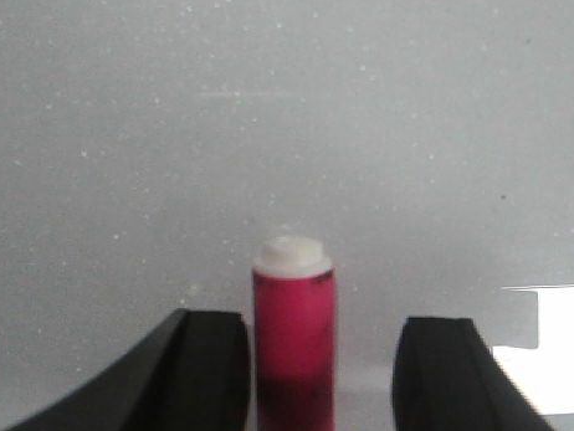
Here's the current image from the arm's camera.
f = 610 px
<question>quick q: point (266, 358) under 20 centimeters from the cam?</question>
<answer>Yes</answer>
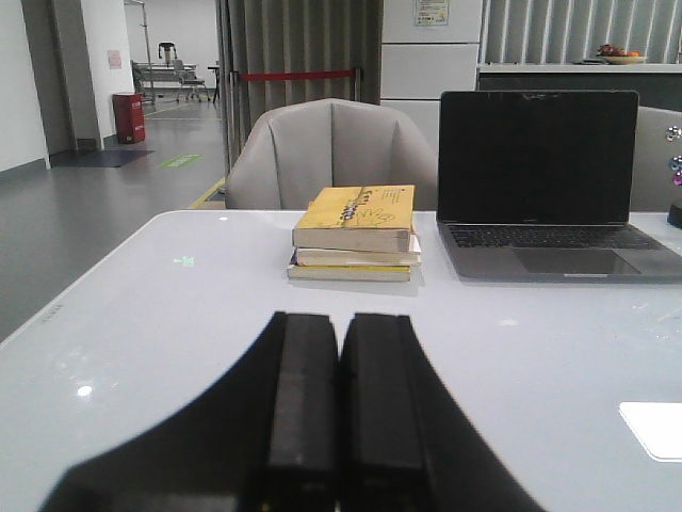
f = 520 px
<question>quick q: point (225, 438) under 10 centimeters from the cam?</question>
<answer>Yes</answer>
